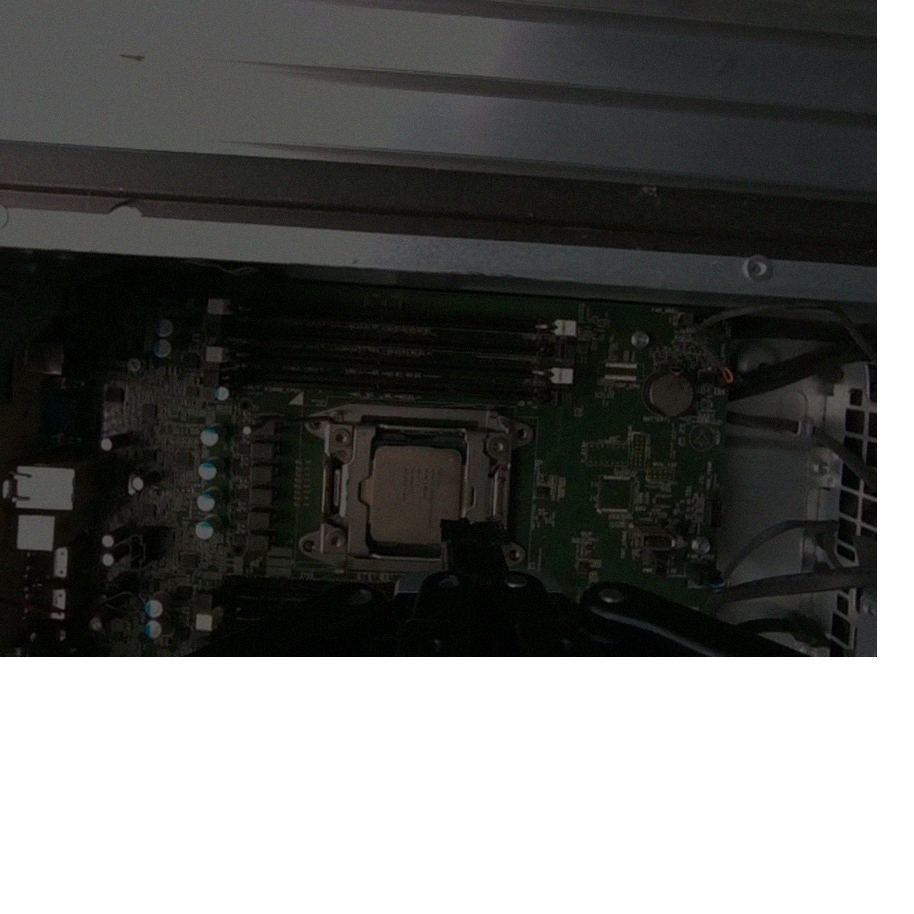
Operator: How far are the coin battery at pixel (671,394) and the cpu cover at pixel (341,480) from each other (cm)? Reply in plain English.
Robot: About 15.3 centimeters apart.
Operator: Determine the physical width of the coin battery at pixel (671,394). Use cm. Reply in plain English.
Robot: 2.4 centimeters, roughly.
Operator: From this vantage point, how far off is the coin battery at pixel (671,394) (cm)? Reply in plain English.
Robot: It's about 24.5 centimeters away.
